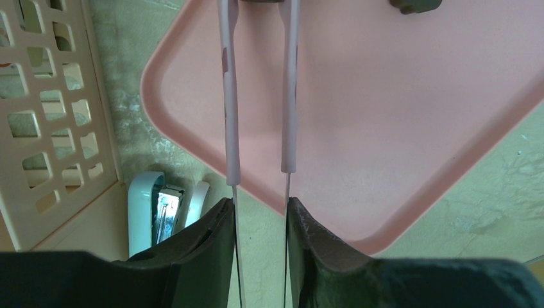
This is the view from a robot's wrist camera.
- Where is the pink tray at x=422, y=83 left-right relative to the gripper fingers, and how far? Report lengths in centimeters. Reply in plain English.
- The lateral offset of the pink tray at x=422, y=83 from the gripper fingertips is 11 centimeters to the right.
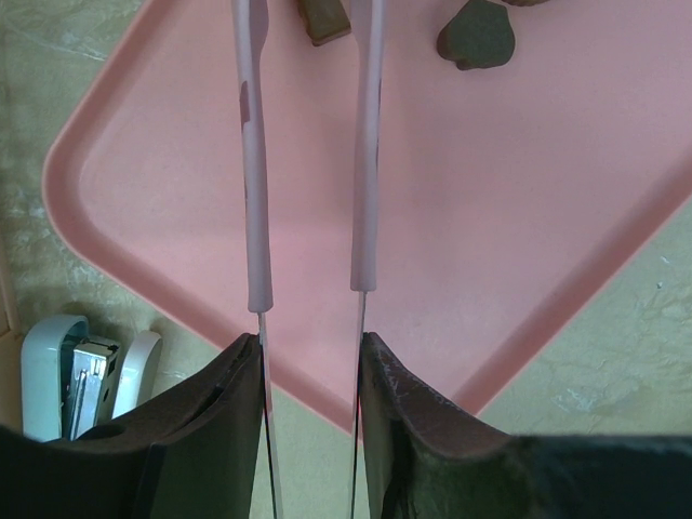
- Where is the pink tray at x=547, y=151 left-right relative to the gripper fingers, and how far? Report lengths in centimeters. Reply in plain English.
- The lateral offset of the pink tray at x=547, y=151 from the gripper fingertips is 10 centimeters to the right.
